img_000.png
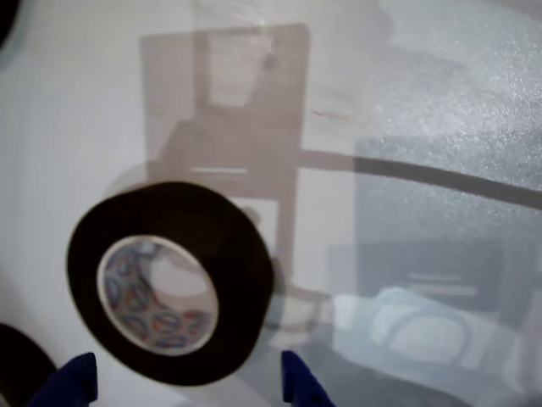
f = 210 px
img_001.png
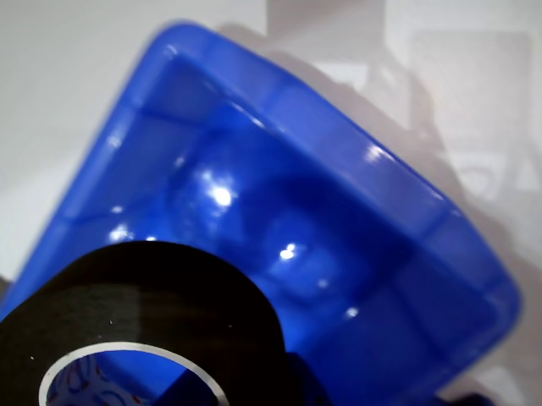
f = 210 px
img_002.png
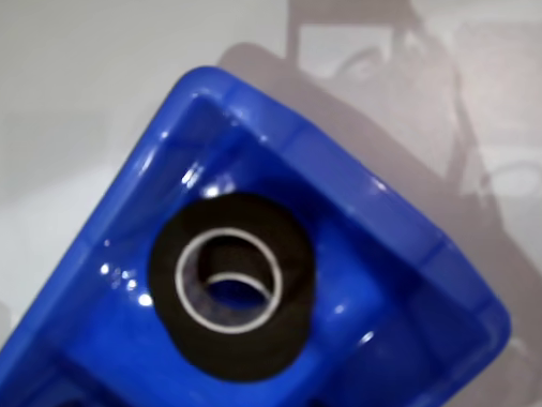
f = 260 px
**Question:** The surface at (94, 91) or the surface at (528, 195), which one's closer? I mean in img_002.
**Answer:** the surface at (528, 195)

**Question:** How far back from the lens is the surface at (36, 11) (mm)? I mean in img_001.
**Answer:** around 137 mm

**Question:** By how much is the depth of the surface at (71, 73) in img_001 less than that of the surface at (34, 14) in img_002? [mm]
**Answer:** 36 mm

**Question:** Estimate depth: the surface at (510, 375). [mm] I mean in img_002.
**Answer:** around 186 mm

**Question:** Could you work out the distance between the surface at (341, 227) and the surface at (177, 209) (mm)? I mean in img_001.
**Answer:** around 122 mm

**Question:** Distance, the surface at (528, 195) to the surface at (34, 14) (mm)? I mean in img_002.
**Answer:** around 344 mm

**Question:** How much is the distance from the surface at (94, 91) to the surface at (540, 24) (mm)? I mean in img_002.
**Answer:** around 279 mm

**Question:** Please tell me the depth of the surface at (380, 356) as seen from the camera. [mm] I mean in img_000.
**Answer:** around 128 mm

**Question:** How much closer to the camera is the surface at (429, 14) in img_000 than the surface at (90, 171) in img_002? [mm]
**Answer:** 125 mm

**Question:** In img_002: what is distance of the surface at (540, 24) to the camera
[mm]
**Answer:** around 142 mm

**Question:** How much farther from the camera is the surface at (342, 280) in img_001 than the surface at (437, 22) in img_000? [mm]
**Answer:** 82 mm

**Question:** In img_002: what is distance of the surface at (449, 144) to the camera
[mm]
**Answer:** around 162 mm

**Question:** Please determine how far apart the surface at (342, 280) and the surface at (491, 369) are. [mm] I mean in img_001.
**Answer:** around 145 mm

